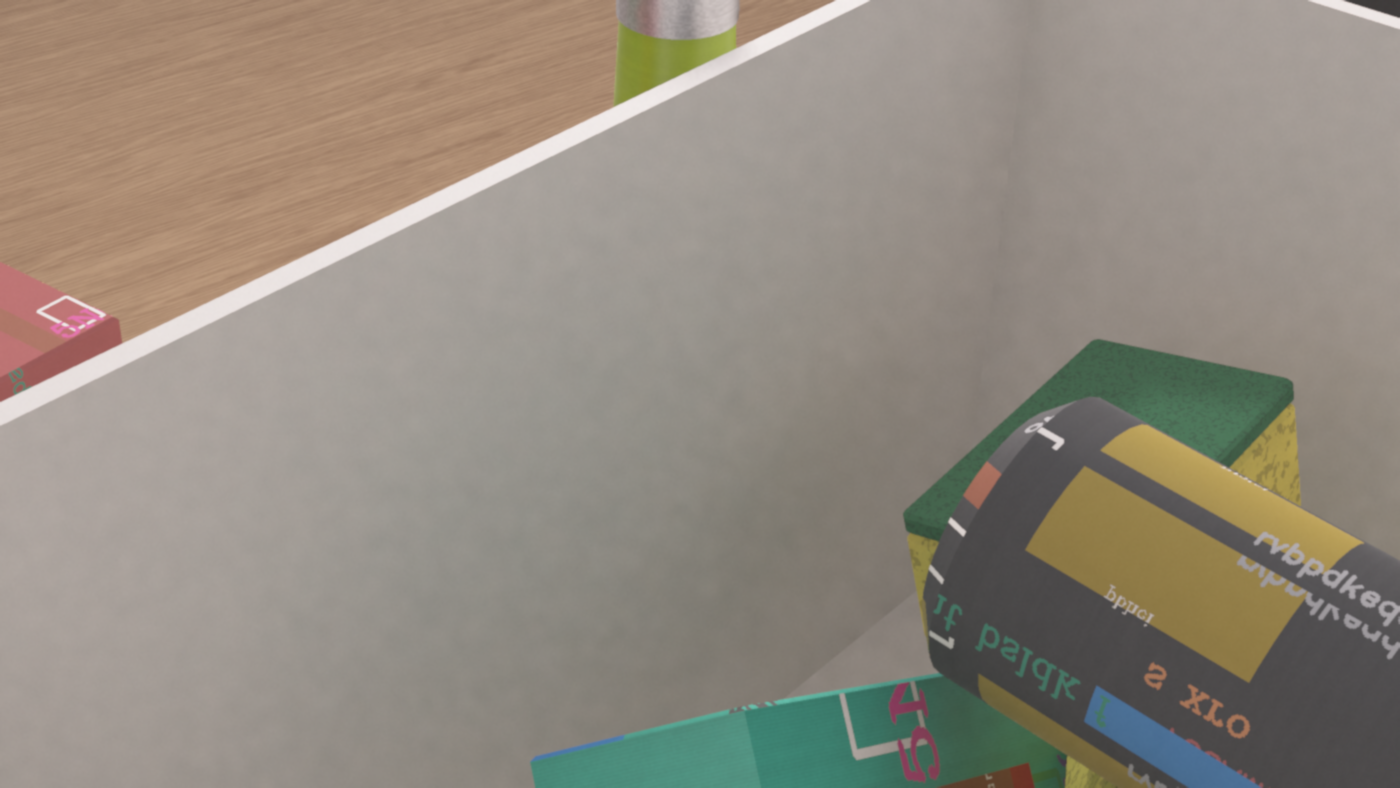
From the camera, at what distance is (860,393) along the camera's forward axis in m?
0.577

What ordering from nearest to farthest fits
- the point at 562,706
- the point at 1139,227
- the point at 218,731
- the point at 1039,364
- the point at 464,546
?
1. the point at 218,731
2. the point at 464,546
3. the point at 562,706
4. the point at 1139,227
5. the point at 1039,364

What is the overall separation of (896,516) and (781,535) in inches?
2.50

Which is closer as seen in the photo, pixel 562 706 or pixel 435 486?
pixel 435 486

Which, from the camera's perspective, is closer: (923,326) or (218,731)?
(218,731)

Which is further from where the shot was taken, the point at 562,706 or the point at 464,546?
the point at 562,706

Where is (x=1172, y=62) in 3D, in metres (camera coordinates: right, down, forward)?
(0.123, -0.087, 0.543)

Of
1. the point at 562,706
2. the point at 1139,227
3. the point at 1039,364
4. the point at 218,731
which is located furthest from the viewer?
the point at 1039,364

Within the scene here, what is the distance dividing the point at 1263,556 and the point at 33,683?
219 millimetres

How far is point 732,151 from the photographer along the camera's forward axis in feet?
1.580

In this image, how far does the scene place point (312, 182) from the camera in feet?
9.230

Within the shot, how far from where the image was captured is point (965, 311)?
1.993 feet

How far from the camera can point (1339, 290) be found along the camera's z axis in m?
0.539

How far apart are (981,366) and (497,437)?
0.219m

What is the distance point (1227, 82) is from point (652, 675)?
21.4 centimetres

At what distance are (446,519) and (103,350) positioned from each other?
8.1cm

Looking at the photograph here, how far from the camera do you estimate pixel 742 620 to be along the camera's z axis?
57.6 centimetres

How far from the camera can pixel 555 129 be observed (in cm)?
296.4

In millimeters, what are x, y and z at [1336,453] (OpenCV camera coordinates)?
(172, 16, 560)

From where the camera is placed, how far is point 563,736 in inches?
20.70

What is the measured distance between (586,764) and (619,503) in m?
0.140

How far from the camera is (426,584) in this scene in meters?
0.456

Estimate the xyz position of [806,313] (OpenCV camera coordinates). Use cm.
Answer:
(2.7, -2.1, 53.7)
